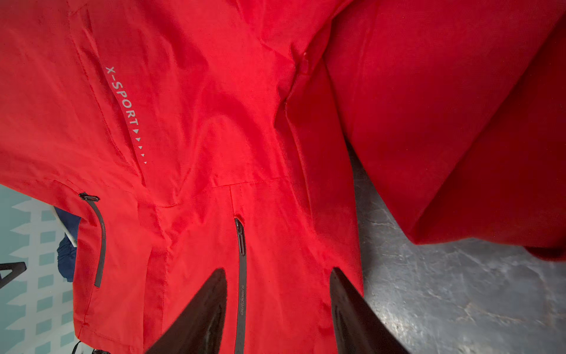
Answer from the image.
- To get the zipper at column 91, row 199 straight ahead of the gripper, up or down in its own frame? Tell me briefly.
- Shift down.
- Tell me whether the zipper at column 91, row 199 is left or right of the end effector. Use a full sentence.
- To grasp the zipper at column 91, row 199, the jaws have to slide left.
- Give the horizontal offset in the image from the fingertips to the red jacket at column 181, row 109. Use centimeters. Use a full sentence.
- The TCP must translate sideways to align with the red jacket at column 181, row 109, by 9.0 cm left.
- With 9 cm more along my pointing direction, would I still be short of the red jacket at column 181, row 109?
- yes
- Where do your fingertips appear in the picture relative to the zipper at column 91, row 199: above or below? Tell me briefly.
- The fingertips appear below the zipper at column 91, row 199 in the picture.
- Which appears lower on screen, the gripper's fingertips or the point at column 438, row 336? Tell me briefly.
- In the photo, the point at column 438, row 336 appears lower than the gripper's fingertips.
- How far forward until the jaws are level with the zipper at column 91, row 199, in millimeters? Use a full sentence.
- Along the tool axis, the zipper at column 91, row 199 sits beyond the tool tip by 221 mm.
